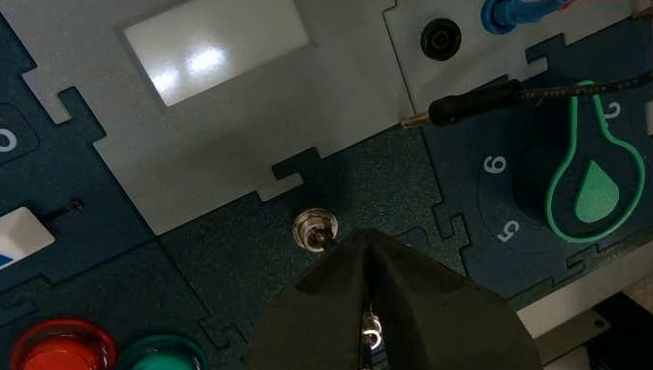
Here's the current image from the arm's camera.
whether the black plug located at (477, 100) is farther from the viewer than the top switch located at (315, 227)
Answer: No.
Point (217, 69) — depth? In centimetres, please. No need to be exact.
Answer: 13 cm.
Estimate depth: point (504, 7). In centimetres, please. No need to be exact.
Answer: 13 cm.
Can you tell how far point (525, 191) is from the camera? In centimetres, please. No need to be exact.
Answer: 16 cm.
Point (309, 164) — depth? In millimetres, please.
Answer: 147 mm.
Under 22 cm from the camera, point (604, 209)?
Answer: Yes.
